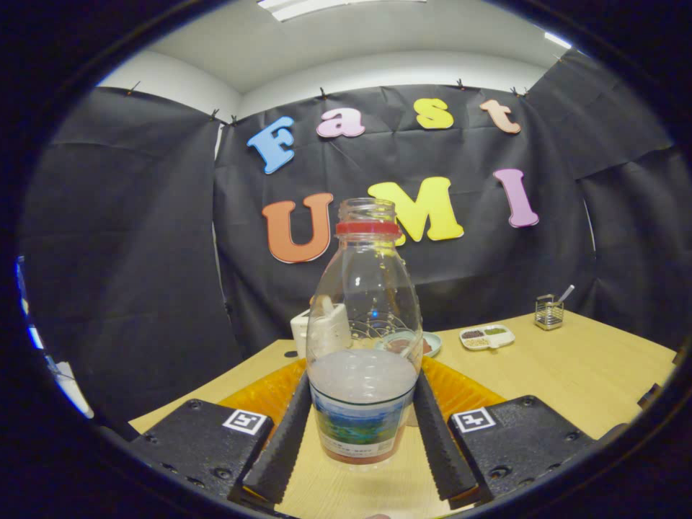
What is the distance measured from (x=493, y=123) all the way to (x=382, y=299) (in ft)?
4.317

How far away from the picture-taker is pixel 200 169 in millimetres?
957

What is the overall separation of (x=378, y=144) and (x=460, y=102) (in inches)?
23.41

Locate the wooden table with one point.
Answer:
[577,375]

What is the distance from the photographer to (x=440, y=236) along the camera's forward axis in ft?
2.779

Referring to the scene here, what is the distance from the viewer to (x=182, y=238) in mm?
843

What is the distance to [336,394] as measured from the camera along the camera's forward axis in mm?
89

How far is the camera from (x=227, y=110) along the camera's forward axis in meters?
1.149

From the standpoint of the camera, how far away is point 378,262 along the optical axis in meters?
0.105

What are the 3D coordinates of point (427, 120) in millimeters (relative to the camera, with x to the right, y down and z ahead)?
(378, -788, 912)

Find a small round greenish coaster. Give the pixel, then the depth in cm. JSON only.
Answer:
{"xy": [429, 344], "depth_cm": 61.3}

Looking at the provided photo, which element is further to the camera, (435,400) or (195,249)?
(195,249)

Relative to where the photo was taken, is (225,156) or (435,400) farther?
(225,156)

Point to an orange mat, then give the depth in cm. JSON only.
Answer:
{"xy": [466, 393], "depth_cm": 8.2}

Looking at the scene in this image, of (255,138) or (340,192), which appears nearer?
(340,192)

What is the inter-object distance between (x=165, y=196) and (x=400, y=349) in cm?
113.1

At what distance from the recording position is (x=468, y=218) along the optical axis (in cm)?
83.2

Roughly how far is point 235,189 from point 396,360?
1.177 meters

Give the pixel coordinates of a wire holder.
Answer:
(548, 312)

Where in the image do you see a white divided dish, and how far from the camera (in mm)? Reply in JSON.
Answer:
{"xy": [487, 336], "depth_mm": 564}

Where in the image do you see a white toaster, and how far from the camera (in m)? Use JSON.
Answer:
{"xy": [318, 331], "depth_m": 0.103}

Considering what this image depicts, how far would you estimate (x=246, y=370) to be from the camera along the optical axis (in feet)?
1.927

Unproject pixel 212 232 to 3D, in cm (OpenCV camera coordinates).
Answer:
(-63.4, -15.1, 98.8)
